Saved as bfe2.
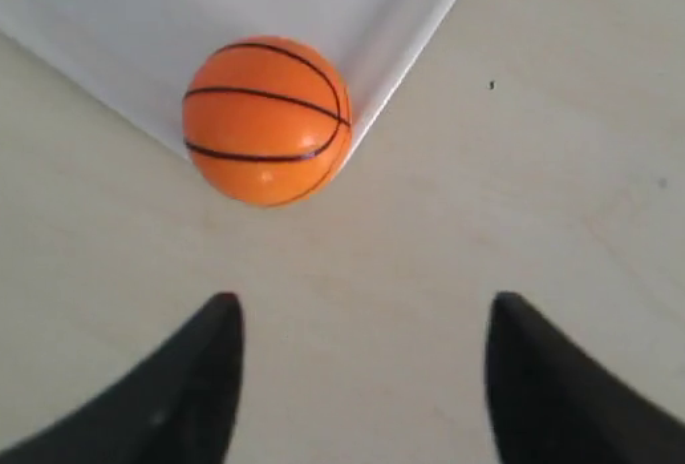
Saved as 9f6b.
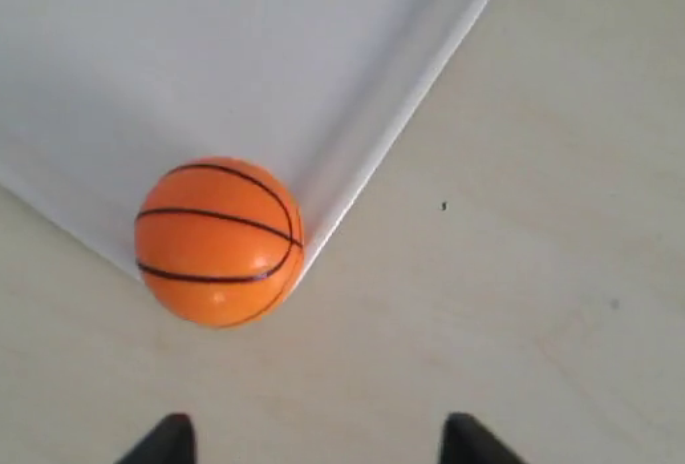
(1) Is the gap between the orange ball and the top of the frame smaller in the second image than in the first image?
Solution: no
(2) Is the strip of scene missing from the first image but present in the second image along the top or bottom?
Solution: top
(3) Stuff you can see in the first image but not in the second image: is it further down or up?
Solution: down
